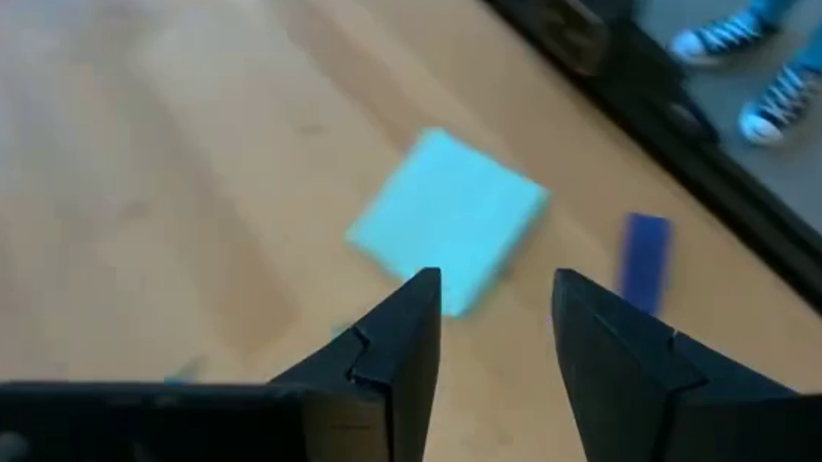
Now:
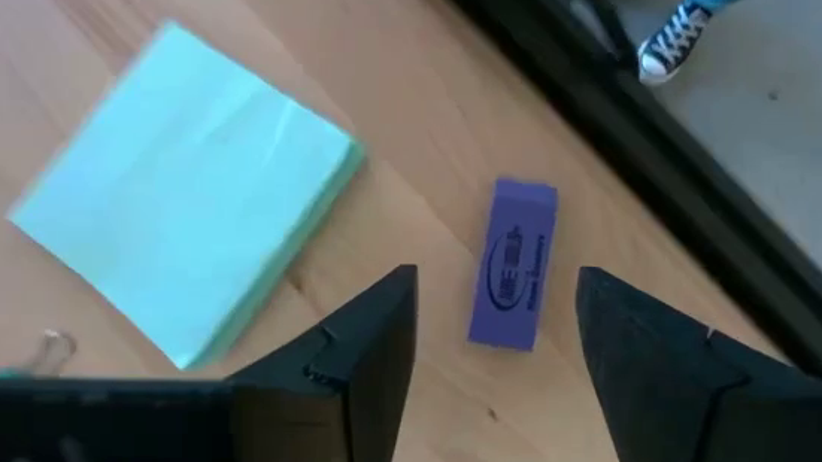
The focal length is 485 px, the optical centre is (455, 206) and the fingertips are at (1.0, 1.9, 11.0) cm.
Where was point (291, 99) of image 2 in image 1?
[506, 169]
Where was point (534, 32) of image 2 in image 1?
[650, 123]
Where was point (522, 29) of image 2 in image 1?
[643, 122]
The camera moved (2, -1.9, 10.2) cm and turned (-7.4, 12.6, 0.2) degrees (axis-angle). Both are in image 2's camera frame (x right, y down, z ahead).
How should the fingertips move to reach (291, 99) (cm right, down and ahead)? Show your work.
In image 1: (506, 169)
Lens distortion: small
Corrected for the turn = (506, 169) rotated by (7.4, -12.6, -0.2) degrees = (398, 105)
Disparity in x = 398 - 291 = 107 px
Pixels from centre = 398 - 455 = -57 px
Depth = (focal length × move right - pixels from centre × move ahead) / disparity = (485 × 2 - (-57) × 10.2) / 107 = (970 - (-581.4)) / 107 = 1551.4 / 107 = 14.5 cm
Right of the camera = (x - centre x) × depth / focal length = (291 - 455) × 14.5 / 485 = -4.9 cm
Down from the camera = (y - centre y) × depth / focal length = (99 - 206) × 14.5 / 485 = -3.2 cm
From the fingertips = (right, down, depth) - fingertips = (-4.9, -3.2, 14.5) - (1.0, 1.9, 11.0) = (-5.9, -5.1, 3.5) cm
If I closed now, would that point be between the fingertips? no
